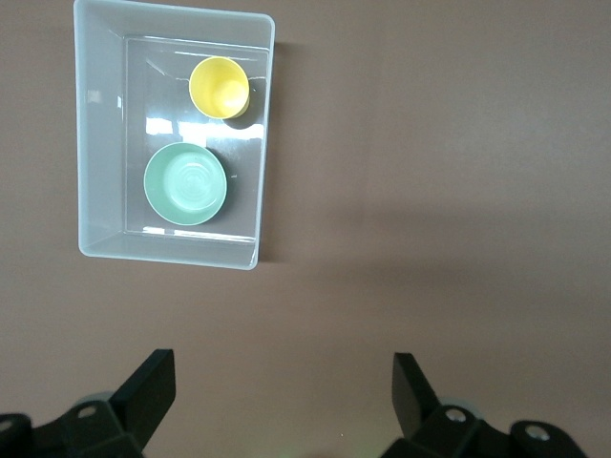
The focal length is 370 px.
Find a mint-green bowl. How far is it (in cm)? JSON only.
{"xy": [185, 180], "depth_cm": 57.7}
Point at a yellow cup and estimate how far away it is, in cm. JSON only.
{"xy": [217, 81], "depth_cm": 53.1}
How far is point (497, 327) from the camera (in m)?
0.62
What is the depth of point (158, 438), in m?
0.65
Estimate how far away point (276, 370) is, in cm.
63.2
